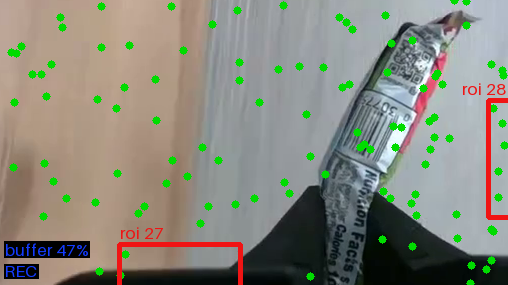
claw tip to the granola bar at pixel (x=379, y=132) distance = 0.034 m
